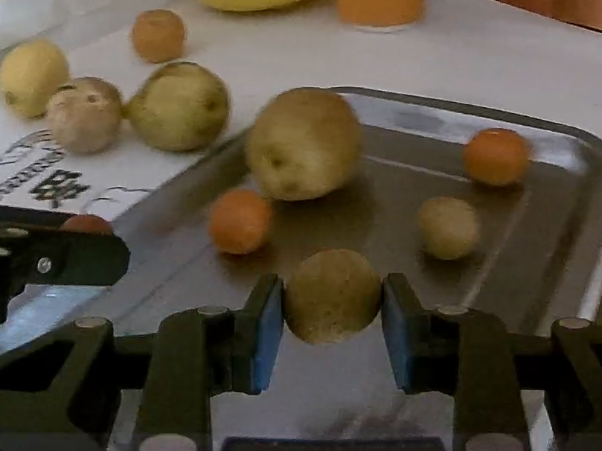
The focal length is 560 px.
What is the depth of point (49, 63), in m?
0.365
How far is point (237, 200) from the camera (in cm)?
24.1
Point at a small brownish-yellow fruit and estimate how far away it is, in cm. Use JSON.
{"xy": [332, 295], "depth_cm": 13.6}
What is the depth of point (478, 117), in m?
0.305
